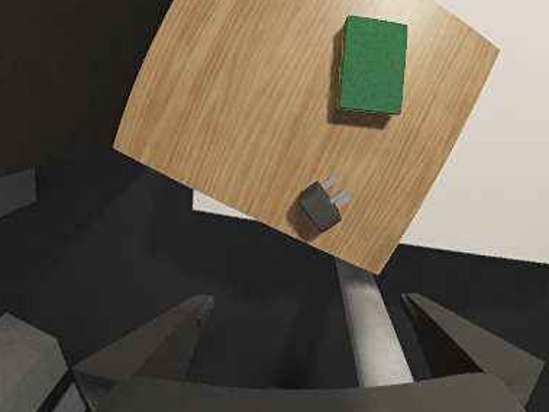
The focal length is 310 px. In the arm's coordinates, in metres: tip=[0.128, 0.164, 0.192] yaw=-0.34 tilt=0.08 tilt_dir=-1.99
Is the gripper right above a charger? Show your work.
Charger: pixel (322, 205)
Going straight down, the gripper lands at: (306, 211)
Gap right in the image ≈ 0.013 m
Gap up in the image ≈ 0.005 m
Image right, in the arm's axes = (cos(yaw), sin(yaw)) = (cos(-0.34), sin(-0.34)) = (0.943, -0.333)
Image up, in the arm's axes = (-sin(yaw), cos(yaw)) = (0.333, 0.943)
Move = gap right × image right + gap up × image up = 0.013 × (0.943, -0.333) + 0.005 × (0.333, 0.943) = (0.014, 0.000) m
Target = tip + move = (0.128, 0.164) + (0.014, 0.000) = (0.142, 0.164) m
Length of the move = √(0.014² + 0.000²) = 0.014 m
Lined up (within 0.02 m)? 0.014 < 0.02, so yes
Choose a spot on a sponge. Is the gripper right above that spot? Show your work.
Sponge: pixel (373, 66)
Going straight down, the gripper lands at: (306, 211)
Gap right in the image ≈ 0.057 m
Gap up in the image ≈ 0.129 m
Image right, in the arm's axes = (cos(yaw), sin(yaw)) = (cos(-0.34), sin(-0.34)) = (0.943, -0.333)
Image up, in the arm's axes = (-sin(yaw), cos(yaw)) = (0.333, 0.943)
Move = gap right × image right + gap up × image up = 0.057 × (0.943, -0.333) + 0.129 × (0.333, 0.943) = (0.097, 0.103) m
Target = tip + move = (0.128, 0.164) + (0.097, 0.103) = (0.225, 0.267) m
Length of the move = √(0.097² + 0.103²) = 0.141 m
Lined up (within 0.02 m)? 0.141 ≥ 0.02, so no
